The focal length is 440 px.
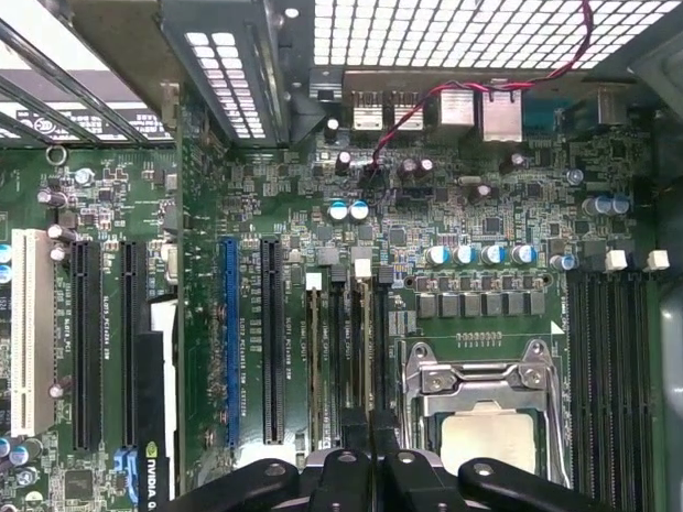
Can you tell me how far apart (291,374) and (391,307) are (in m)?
0.055

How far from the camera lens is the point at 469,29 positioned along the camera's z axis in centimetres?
14.3

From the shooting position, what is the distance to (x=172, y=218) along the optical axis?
137 mm

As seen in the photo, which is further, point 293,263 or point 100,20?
point 293,263

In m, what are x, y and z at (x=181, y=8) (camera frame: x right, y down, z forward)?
(-0.035, -0.055, 0.096)

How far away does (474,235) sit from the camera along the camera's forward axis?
207mm

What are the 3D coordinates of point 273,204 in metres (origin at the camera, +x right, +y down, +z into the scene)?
(-0.031, -0.024, 0.201)

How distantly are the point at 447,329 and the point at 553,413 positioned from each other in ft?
0.205

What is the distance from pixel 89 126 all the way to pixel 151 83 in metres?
0.071

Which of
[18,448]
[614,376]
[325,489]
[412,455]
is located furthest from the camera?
[614,376]

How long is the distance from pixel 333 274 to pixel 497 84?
0.342 ft

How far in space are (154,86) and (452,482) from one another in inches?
5.46

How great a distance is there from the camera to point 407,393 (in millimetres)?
199

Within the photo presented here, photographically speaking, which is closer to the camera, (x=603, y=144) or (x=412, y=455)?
(x=412, y=455)

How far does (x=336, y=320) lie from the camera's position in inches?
7.81

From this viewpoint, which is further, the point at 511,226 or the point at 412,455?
the point at 511,226

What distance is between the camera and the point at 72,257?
185mm

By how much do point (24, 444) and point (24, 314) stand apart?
57 mm

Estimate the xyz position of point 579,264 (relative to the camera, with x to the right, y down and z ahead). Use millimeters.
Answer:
(112, 4, 203)

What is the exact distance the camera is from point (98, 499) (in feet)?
0.623

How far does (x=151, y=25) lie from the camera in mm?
102

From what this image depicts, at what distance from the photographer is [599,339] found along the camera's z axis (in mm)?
204

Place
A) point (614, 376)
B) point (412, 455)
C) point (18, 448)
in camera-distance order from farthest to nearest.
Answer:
point (614, 376) → point (18, 448) → point (412, 455)
